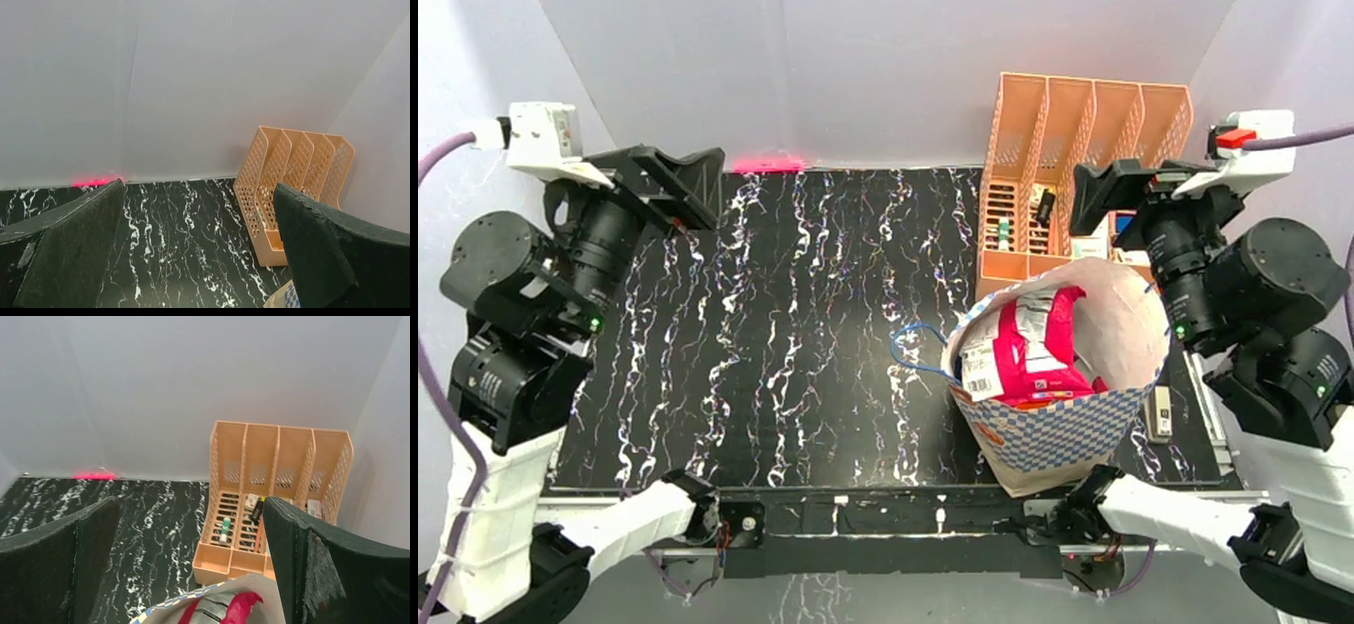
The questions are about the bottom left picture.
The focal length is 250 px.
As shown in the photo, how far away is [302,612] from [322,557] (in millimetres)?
32

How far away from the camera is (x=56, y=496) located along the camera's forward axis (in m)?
0.874

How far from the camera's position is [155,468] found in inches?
35.19

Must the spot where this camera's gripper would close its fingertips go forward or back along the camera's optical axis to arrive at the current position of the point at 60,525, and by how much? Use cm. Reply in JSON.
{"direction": "back", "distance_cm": 5.7}

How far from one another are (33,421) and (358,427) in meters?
0.984

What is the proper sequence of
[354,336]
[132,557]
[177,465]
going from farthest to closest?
[177,465] > [132,557] > [354,336]

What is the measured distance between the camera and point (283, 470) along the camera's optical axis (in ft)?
2.359

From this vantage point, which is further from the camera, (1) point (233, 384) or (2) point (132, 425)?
(2) point (132, 425)

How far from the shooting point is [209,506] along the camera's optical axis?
2.285ft

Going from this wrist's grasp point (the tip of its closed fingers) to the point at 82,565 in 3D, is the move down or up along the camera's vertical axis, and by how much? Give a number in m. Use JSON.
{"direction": "down", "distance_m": 0.019}

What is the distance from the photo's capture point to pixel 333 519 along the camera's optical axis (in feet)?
2.040

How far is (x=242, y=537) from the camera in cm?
70.9

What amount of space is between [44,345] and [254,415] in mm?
592

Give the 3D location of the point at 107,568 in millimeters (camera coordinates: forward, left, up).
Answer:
(122, 48, -47)

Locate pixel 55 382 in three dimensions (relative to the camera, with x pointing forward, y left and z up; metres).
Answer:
(0.717, 0.433, 0.256)

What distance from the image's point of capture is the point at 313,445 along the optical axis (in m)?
0.581

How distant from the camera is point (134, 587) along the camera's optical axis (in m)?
0.631

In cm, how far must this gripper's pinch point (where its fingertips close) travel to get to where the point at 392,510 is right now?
53.8

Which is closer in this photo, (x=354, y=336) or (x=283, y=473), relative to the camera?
(x=354, y=336)

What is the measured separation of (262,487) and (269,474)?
5.9 cm

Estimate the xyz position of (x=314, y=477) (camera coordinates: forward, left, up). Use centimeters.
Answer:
(71.3, -31.1, -1.4)

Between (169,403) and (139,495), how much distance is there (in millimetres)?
327

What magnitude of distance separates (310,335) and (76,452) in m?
0.802

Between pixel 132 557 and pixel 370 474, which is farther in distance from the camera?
pixel 132 557

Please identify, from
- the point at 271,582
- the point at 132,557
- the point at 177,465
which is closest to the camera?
the point at 271,582

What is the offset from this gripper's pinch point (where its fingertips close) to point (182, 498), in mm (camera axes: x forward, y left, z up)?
(684, 66, -69)

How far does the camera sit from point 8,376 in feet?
2.345
